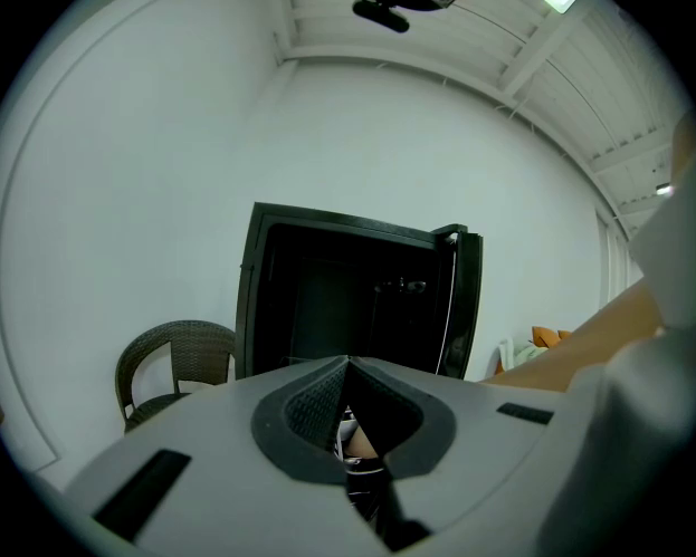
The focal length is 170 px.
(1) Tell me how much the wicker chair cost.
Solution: Can't tell from the photo.
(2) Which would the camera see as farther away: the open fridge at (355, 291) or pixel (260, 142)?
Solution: Pixel (260, 142)
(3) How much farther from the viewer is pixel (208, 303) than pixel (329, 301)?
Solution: Around 10.8 cm
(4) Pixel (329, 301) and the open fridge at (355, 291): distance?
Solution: Around 9.8 cm
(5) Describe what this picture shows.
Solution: A wide-angle view past a gripper shows a black, box-like appliance with its door open, a dark woven chair to its left, and white walls under a white beamed ceiling.
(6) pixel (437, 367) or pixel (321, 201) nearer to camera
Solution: Pixel (437, 367)
